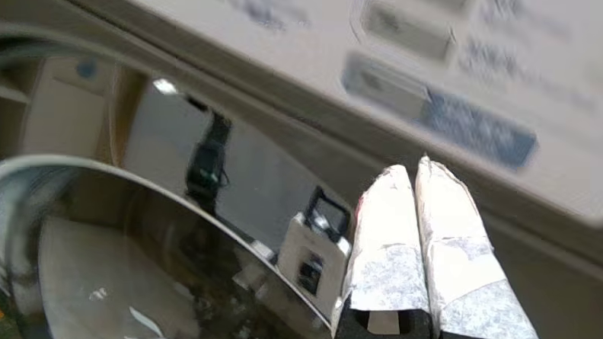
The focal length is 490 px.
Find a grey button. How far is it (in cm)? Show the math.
Pixel: (426, 39)
Endpoints: (363, 14), (449, 47)
Size in pixels = √((449 − 363)² + (47 − 14)²) = 92 px
Real size ≈ 3.0 cm
Distance = focal length × real size / size in pixels = 490 × 3.0 / 92 = 16.0 cm
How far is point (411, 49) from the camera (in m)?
0.16
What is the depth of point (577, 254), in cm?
16.5
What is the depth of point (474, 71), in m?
0.15
